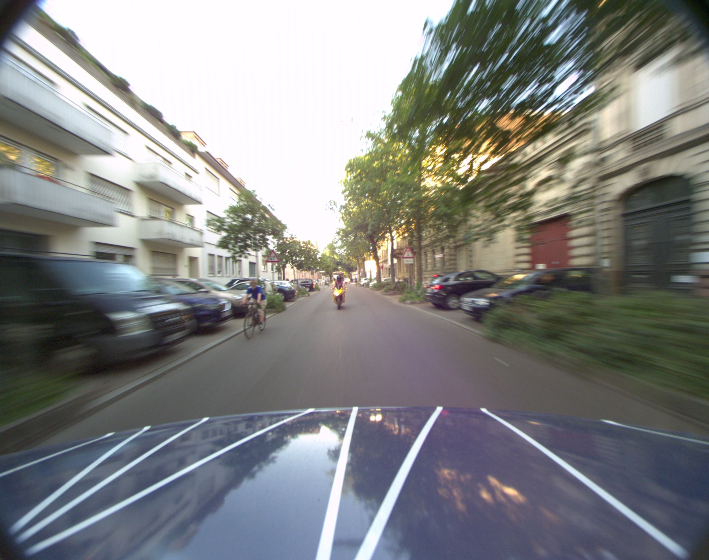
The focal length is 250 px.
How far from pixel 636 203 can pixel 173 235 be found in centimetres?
2025

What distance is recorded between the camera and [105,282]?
454 cm

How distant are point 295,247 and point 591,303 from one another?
61.9 ft

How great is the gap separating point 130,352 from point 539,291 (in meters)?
8.89

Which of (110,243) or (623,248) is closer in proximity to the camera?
(623,248)

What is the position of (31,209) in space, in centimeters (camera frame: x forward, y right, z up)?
(701, -914, 205)

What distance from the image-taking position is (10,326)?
371 cm

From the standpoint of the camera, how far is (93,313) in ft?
12.7

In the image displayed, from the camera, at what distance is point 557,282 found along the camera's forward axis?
22.7ft

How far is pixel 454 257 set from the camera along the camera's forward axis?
2184 cm

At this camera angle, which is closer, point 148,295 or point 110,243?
point 148,295

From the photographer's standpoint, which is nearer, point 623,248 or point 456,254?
point 623,248

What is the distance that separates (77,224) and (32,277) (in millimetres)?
6806

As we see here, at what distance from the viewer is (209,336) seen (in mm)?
7425

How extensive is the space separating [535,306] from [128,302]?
8397 millimetres

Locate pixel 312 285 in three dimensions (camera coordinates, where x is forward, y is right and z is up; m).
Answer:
(30.41, -5.26, -0.27)

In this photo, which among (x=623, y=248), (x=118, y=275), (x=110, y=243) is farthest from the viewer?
(x=110, y=243)

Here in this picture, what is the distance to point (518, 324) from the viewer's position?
5.21 metres

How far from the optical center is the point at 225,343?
6761 millimetres

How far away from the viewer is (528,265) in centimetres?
1332

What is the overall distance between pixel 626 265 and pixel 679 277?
145 cm

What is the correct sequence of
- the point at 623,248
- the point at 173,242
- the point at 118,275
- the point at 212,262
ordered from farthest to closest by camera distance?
the point at 212,262 > the point at 173,242 > the point at 623,248 > the point at 118,275

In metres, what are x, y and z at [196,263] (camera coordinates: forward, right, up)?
(17.25, -11.05, 1.31)
